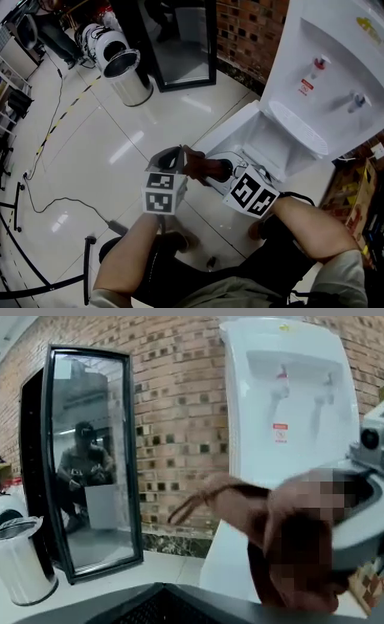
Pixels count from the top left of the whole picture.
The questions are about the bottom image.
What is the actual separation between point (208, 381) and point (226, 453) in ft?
1.161

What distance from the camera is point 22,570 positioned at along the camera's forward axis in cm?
29.4

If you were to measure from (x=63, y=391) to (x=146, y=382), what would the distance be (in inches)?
16.87

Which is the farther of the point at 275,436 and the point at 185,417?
the point at 185,417

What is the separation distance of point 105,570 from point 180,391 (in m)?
0.936

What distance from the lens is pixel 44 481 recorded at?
1.375 ft

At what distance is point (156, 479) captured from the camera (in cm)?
81.8

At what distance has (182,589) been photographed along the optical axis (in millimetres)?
82

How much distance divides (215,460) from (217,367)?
45.6 centimetres

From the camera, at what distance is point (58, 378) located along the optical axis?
477 millimetres

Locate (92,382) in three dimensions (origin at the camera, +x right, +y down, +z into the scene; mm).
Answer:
(-398, -396, 573)

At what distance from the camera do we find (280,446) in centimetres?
35.1

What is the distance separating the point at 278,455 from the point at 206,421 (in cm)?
46.7

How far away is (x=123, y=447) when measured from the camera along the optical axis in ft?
2.158

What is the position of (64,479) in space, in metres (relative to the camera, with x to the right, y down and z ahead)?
(-0.483, 0.013, 0.487)

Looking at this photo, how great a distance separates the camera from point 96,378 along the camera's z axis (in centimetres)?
58.5

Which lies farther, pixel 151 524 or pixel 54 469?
pixel 151 524

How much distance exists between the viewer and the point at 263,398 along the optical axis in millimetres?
352

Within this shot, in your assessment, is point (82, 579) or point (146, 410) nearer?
point (82, 579)

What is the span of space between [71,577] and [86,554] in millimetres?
123

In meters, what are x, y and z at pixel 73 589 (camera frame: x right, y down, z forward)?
(-0.495, 0.493, 0.425)
